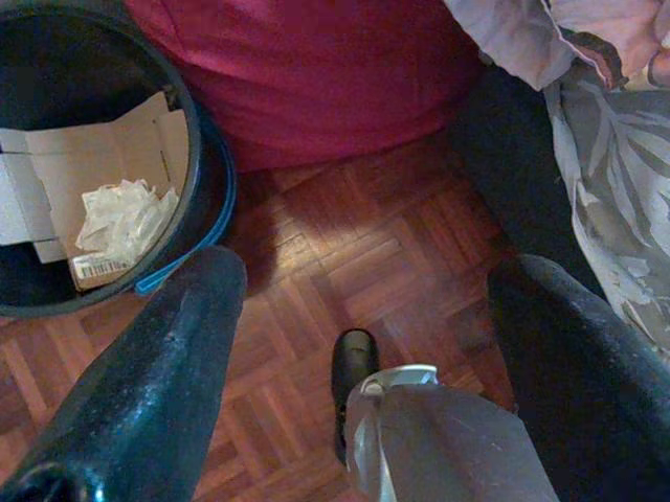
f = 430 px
**Point to the wooden floor. Answer "not visible" if you can't see it.**
(345, 252)

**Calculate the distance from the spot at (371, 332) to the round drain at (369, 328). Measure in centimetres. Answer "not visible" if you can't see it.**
not visible

